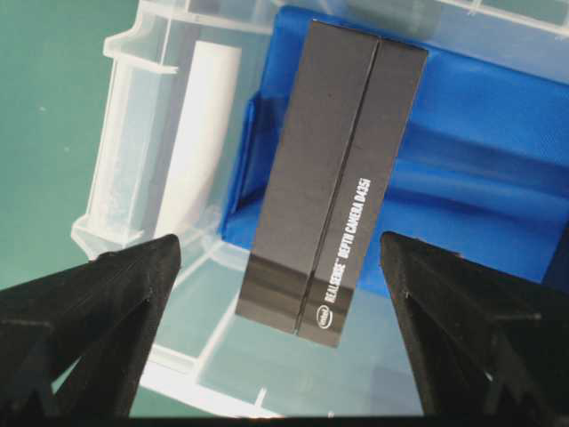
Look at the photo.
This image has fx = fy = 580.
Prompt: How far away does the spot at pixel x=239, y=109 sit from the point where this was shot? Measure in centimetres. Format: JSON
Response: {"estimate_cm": 32.0}

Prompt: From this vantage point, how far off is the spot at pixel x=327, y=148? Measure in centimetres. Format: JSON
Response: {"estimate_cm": 25.6}

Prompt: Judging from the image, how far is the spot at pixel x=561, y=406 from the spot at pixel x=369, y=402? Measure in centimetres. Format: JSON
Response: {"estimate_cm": 20.5}

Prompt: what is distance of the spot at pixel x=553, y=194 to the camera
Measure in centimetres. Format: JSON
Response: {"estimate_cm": 32.7}

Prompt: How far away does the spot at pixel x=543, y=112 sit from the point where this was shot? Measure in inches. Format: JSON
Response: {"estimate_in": 12.4}

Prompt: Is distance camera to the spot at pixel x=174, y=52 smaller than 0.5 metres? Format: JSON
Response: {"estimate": true}

